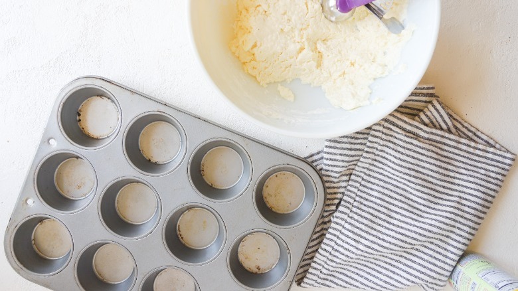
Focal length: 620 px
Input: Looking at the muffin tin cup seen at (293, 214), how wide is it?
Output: Approximately 7 cm
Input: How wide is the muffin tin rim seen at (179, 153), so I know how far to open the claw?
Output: Approximately 7 cm
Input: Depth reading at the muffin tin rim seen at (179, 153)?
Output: Approximately 68 cm
